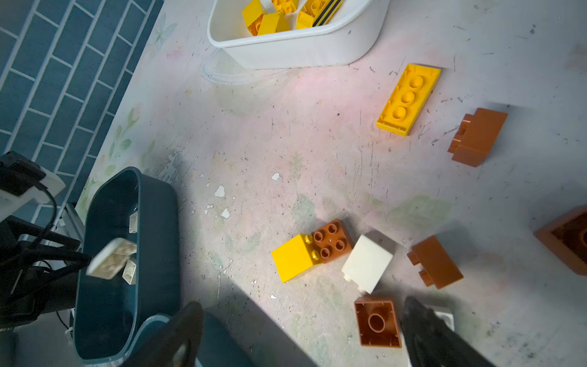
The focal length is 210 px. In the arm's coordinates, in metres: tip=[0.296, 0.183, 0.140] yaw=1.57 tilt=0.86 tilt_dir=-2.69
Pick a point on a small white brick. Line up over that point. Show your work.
Small white brick: at (367, 261)
Going straight down, the gripper lands at: (351, 281)
Error right in the image ≈ 0.016 m
Error up in the image ≈ 0.017 m
Image right, in the arm's axes = (cos(yaw), sin(yaw)) = (cos(1.57), sin(1.57)) = (0.001, 1.000)
Image up, in the arm's axes = (-sin(yaw), cos(yaw)) = (-1.000, 0.001)
Move = error right * image right + error up * image up = 0.016 * (0.001, 1.000) + 0.017 * (-1.000, 0.001) = (-0.017, 0.016) m
Goal = tip + move = (0.296, 0.183) + (-0.017, 0.016) = (0.279, 0.199) m
Length of the move = sqrt((-0.017)^2 + 0.016^2) = 0.023 m
Lined up before the move (within 0.02 m)? 0.023 >= 0.02, so no
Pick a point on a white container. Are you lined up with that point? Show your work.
White container: at (333, 43)
Going straight down, the gripper lands at: (351, 281)
Error right in the image ≈ 0.006 m (as if seen from straight overhead; perspective puts the point's pixel left of the landing spot)
Error up in the image ≈ 0.225 m
Image right, in the arm's axes = (cos(yaw), sin(yaw)) = (cos(1.57), sin(1.57)) = (0.001, 1.000)
Image up, in the arm's axes = (-sin(yaw), cos(yaw)) = (-1.000, 0.001)
Move = error right * image right + error up * image up = 0.006 * (0.001, 1.000) + 0.225 * (-1.000, 0.001) = (-0.225, 0.006) m
Goal = tip + move = (0.296, 0.183) + (-0.225, 0.006) = (0.071, 0.189) m
Length of the move = sqrt((-0.225)^2 + 0.006^2) = 0.225 m
Lined up (within 0.02 m)? 0.225 >= 0.02, so no
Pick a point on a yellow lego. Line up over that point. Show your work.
Yellow lego: at (419, 78)
Going straight down, the gripper lands at: (351, 281)
Error right in the image ≈ 0.081 m
Error up in the image ≈ 0.179 m
Image right, in the arm's axes = (cos(yaw), sin(yaw)) = (cos(1.57), sin(1.57)) = (0.001, 1.000)
Image up, in the arm's axes = (-sin(yaw), cos(yaw)) = (-1.000, 0.001)
Move = error right * image right + error up * image up = 0.081 * (0.001, 1.000) + 0.179 * (-1.000, 0.001) = (-0.179, 0.081) m
Goal = tip + move = (0.296, 0.183) + (-0.179, 0.081) = (0.117, 0.264) m
Length of the move = sqrt((-0.179)^2 + 0.081^2) = 0.196 m
Lined up before the move (within 0.02 m)? 0.196 >= 0.02, so no
